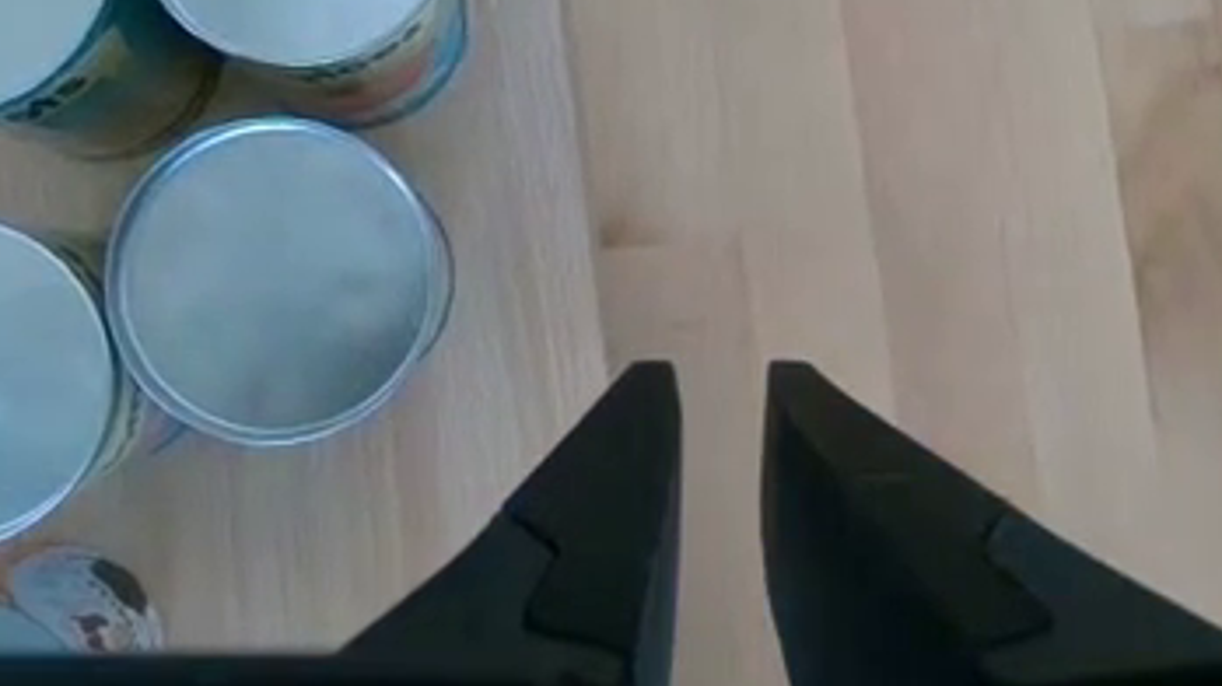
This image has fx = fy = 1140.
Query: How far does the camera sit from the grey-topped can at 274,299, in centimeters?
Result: 24.0 centimeters
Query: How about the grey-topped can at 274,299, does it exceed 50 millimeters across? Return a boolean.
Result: true
